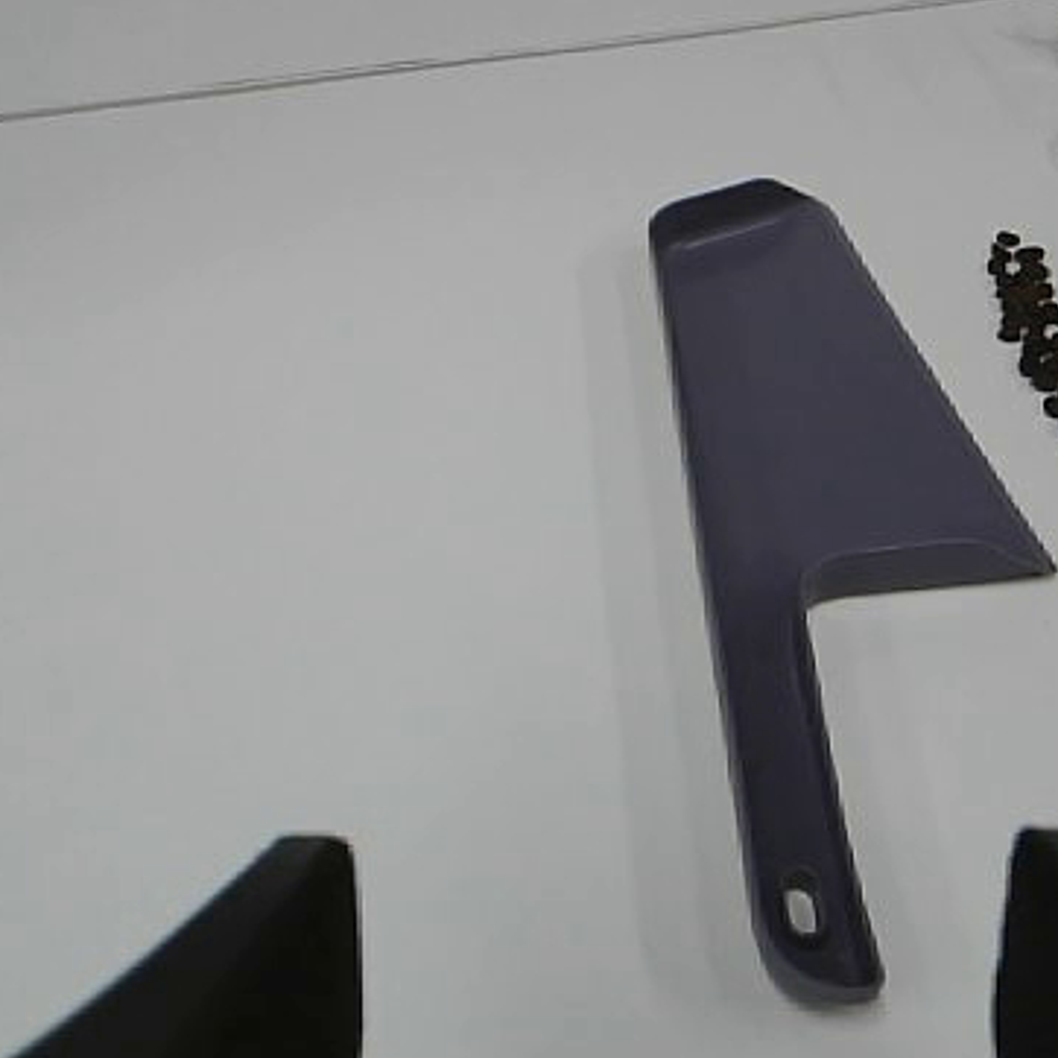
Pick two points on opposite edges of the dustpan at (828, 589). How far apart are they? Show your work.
Real span ≈ 11.6 cm
Edges: (704, 608), (1048, 556)
Span in the image = √((1048 - 704)² + (608 - 556)²) = 348 px
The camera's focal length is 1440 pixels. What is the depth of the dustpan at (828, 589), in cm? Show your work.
Distance from the camera = focal length × real span / span in the image = 1440 × 11.6 / 348 = 48.0 cm
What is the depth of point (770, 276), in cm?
56.1
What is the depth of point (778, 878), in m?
0.386
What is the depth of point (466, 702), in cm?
44.5
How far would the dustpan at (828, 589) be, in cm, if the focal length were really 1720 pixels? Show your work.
Distance from the camera = focal length × real span / span in the image = 1720 × 11.6 / 348 = 57.3 cm
